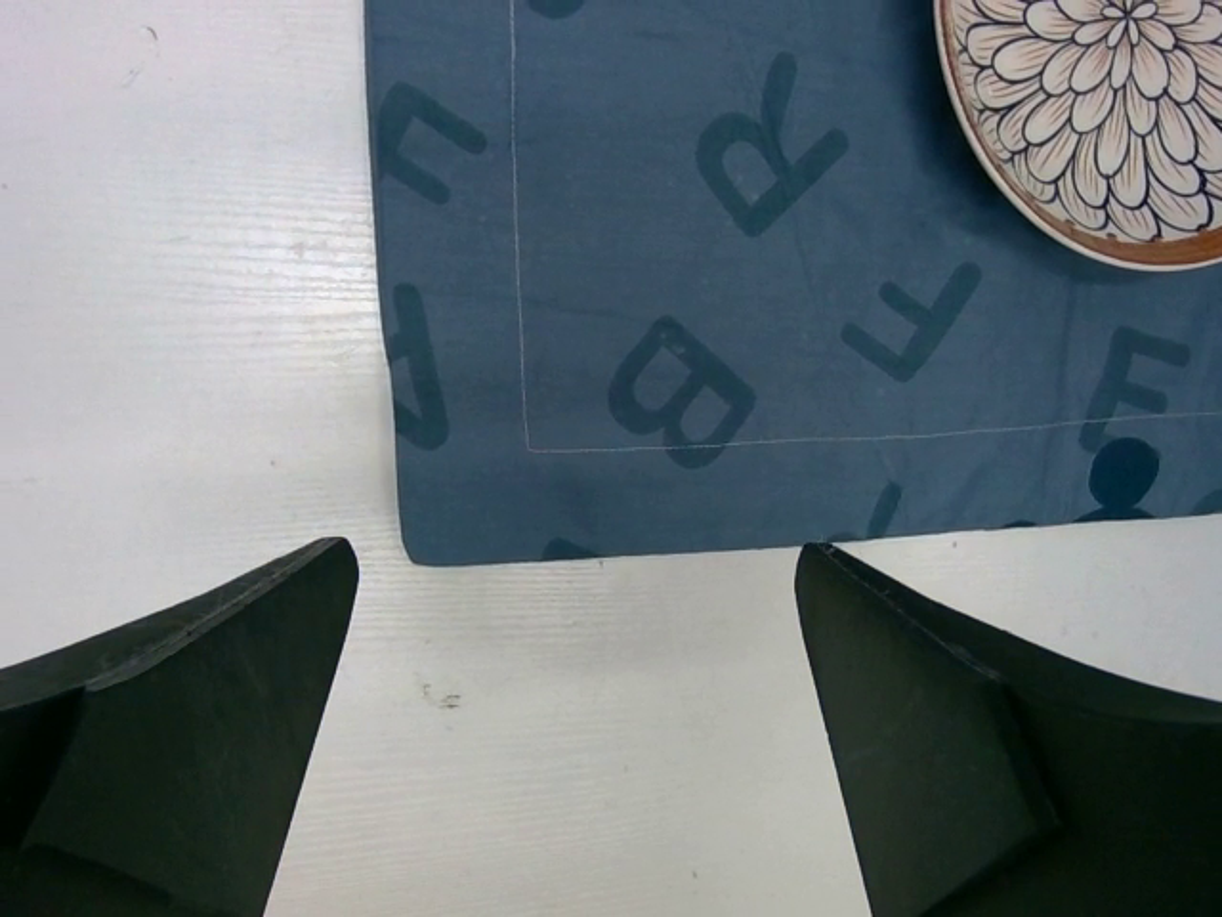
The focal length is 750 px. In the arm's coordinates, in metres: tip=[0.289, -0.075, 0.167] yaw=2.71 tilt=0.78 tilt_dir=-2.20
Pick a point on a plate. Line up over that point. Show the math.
Plate: at (1098, 113)
Spot straight below the gripper: (517, 467)
Offset right in the picture ~ 0.237 m
Offset up in the picture ~ 0.145 m
Picture right, in the arm's axes = (cos(yaw), sin(yaw)) = (cos(2.71), sin(2.71)) = (-0.908, 0.418)
Picture up, in the arm's axes = (-sin(yaw), cos(yaw)) = (-0.418, -0.908)
Move = offset right * picture right + offset up * picture up = 0.237 * (-0.908, 0.418) + 0.145 * (-0.418, -0.908) = (-0.276, -0.033) m
New position = tip + move = (0.289, -0.075) + (-0.276, -0.033) = (0.013, -0.108) m
Distance to move = sqrt((-0.276)**2 + (-0.033)**2) = 0.278 m
Lined up before moving (within 0.02 m)? 0.278 >= 0.02, so no
